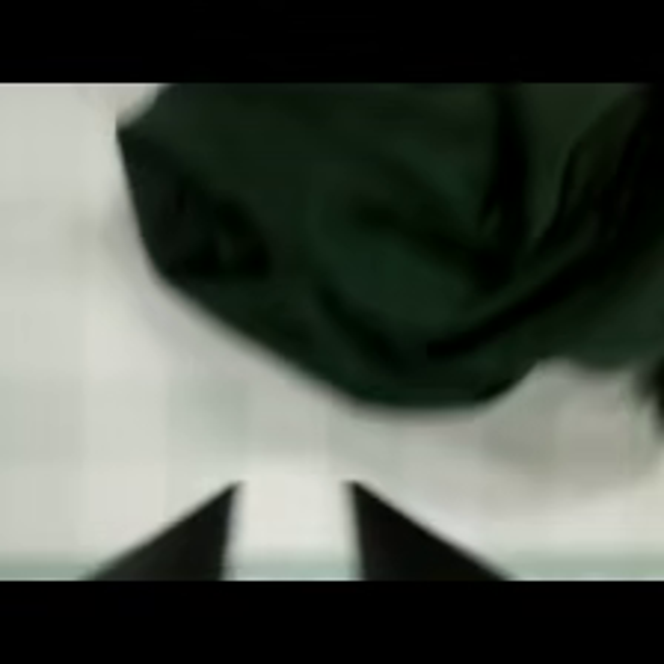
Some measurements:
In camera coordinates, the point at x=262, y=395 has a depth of 13.5 inches.
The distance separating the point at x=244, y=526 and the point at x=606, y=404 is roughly 7.8 inches.
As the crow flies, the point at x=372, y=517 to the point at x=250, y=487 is 7.3 inches.
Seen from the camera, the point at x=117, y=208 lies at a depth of 13.1 inches.
